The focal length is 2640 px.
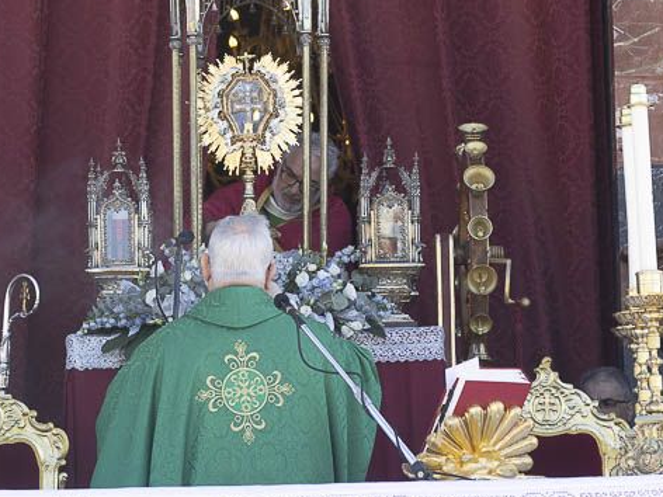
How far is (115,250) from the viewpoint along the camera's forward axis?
9691mm

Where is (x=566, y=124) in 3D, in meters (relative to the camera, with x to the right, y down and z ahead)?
(0.98, -0.52, 10.98)

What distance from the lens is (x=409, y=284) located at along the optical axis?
9694 mm

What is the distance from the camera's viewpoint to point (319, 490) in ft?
20.1

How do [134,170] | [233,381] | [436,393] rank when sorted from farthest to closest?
[134,170] > [436,393] > [233,381]

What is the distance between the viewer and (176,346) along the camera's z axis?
6.99 m

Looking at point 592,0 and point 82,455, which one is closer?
point 82,455

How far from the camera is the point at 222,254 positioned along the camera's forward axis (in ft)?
23.2

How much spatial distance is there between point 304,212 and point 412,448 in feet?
3.91

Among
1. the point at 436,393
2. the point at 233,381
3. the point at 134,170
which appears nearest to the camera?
the point at 233,381

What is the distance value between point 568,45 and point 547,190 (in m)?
0.63

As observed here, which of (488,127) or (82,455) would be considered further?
(488,127)

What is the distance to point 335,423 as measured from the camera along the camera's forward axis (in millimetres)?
6952

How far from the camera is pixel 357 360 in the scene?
707cm

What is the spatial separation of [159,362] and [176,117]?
2998 millimetres

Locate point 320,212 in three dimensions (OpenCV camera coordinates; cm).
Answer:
(-4, -14, 997)

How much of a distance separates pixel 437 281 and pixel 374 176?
1.85 ft

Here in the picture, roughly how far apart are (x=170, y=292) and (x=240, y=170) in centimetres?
71

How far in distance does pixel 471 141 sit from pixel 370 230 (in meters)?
0.51

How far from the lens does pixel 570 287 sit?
10.8m

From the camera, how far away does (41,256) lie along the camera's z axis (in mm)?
10922

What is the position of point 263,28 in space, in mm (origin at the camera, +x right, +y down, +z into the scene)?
(-268, -866, 10360)
